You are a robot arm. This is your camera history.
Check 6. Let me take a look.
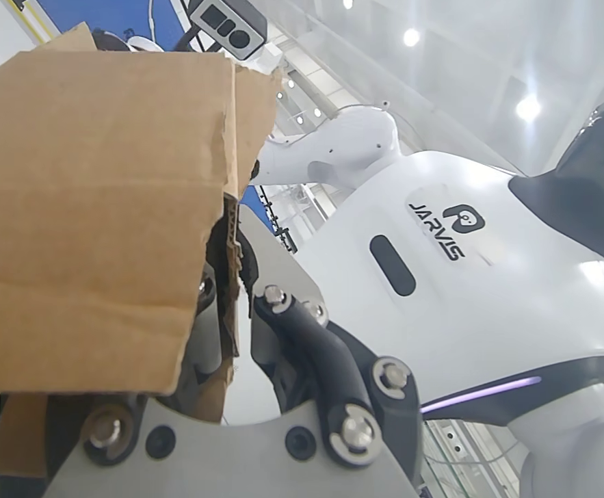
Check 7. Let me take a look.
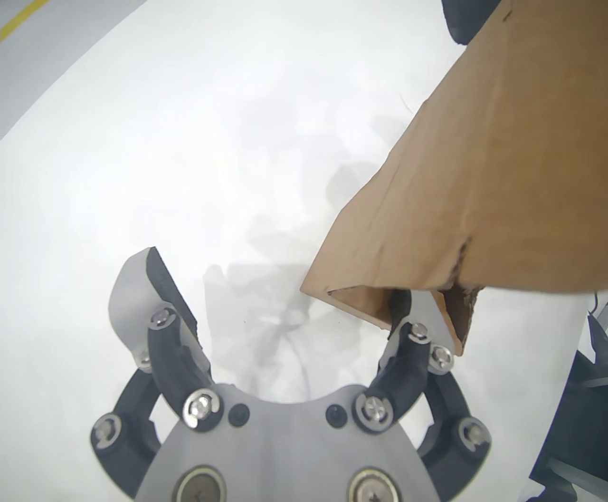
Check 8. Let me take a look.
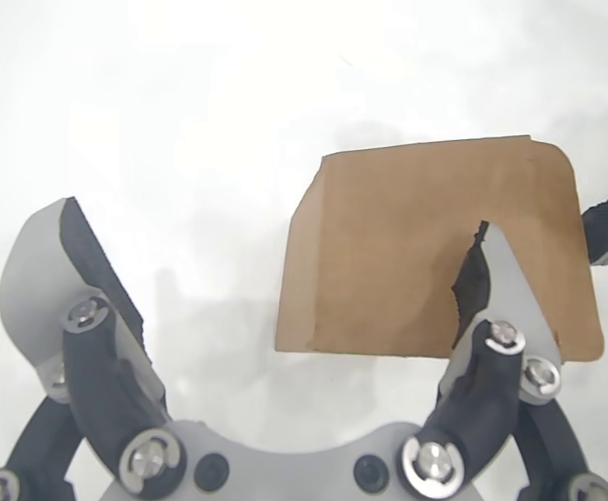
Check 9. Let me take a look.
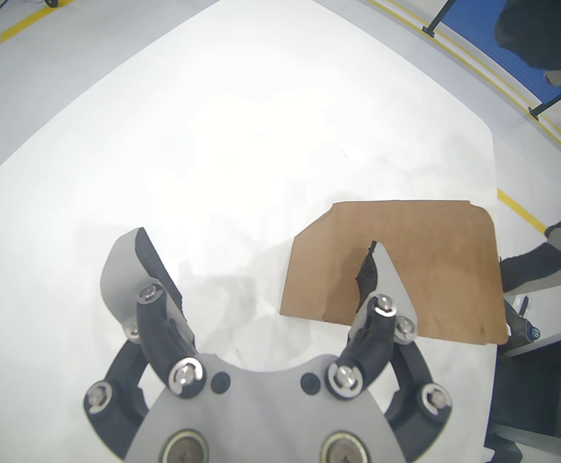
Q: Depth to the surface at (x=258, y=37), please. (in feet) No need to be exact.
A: 1
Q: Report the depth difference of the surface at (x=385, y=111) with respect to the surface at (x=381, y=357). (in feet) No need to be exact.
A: 1
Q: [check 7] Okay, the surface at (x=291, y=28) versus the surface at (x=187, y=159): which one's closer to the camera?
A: surface at (x=187, y=159)
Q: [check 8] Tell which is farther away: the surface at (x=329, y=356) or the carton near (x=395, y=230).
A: surface at (x=329, y=356)
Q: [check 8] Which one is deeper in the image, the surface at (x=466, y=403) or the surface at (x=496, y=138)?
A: surface at (x=496, y=138)
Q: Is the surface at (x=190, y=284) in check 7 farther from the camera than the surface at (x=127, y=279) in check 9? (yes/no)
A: Yes.
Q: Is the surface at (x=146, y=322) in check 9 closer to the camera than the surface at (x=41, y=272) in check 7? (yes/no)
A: Yes.
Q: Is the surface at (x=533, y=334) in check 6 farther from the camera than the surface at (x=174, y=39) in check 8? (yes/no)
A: Yes.
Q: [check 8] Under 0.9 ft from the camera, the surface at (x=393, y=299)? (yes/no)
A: Yes.
